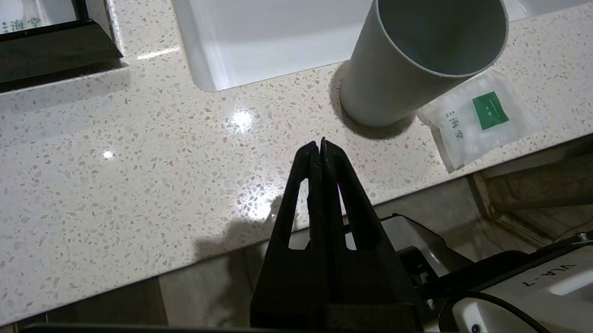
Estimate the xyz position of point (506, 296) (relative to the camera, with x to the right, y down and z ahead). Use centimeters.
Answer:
(20.8, 13.0, 31.4)

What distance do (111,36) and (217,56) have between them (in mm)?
173

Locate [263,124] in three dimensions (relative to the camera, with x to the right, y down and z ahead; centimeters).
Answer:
(-2.7, -3.5, 26.2)

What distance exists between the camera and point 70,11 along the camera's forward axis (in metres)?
0.241

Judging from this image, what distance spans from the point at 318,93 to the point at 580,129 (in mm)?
250

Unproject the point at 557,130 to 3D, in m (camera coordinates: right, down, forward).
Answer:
(0.242, -0.034, 0.295)

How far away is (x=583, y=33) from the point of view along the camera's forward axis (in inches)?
13.17

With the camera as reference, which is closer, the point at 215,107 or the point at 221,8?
the point at 215,107

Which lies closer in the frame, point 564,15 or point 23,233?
point 23,233

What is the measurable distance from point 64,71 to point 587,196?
3.723 feet

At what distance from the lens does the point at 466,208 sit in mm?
1196

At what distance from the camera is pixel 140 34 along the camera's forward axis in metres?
0.266

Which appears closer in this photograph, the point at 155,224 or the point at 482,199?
the point at 155,224

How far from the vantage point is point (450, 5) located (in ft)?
0.692

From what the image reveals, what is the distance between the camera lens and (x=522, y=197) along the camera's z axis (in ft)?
3.726

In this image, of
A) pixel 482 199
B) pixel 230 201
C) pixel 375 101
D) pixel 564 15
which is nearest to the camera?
pixel 375 101

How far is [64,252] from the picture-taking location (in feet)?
0.739

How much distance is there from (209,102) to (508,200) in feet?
4.146

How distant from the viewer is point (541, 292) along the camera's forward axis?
298 millimetres

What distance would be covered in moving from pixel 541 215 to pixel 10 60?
1.369 metres

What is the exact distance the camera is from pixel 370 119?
25.1cm

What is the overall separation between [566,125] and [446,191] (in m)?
0.955

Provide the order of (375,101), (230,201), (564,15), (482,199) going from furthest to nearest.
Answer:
1. (482,199)
2. (564,15)
3. (230,201)
4. (375,101)
